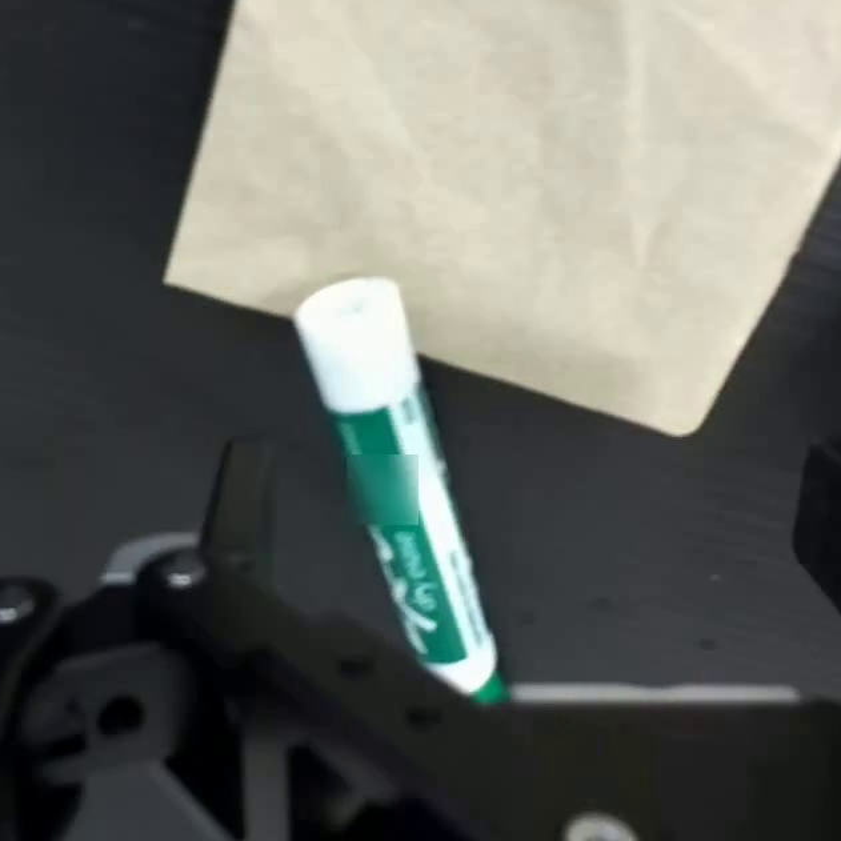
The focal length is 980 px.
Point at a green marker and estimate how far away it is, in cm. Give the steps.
Location: (349, 319)
Endpoints: (360, 507), (445, 484)
Apparent size = sqrt((445 - 360)**2 + (507 - 484)**2) = 88 px
Real size ~ 1.6 cm
Depth = focal length * real size / apparent size = 980 * 1.6 / 88 = 17.8 cm
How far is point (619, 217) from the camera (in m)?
0.17
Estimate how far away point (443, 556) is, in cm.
18.6
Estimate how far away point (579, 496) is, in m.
0.21
